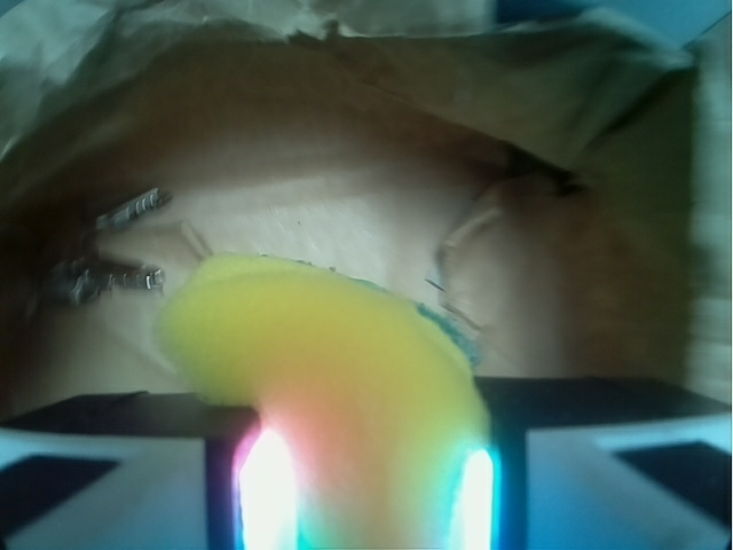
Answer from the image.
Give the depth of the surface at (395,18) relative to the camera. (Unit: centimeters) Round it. approximately 9 cm
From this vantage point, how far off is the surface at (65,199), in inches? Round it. approximately 6 in
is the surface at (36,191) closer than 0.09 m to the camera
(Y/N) N
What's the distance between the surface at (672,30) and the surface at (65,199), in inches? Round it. approximately 8 in
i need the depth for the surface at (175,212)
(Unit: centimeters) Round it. approximately 16 cm
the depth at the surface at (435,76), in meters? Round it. approximately 0.11 m
